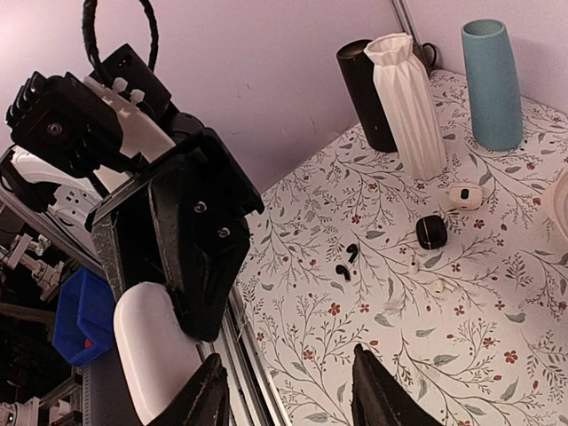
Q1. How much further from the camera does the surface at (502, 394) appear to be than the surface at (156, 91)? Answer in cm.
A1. 4.2 centimeters

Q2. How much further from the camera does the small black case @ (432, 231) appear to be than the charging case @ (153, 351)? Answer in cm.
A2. 30.6 centimeters

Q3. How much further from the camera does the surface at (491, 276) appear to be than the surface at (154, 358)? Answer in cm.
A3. 24.1 centimeters

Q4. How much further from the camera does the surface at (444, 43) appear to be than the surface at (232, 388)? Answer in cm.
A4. 17.4 centimeters

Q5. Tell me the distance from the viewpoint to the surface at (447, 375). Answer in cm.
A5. 28.5 centimeters

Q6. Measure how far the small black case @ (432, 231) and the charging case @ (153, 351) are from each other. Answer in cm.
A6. 39.7 centimeters

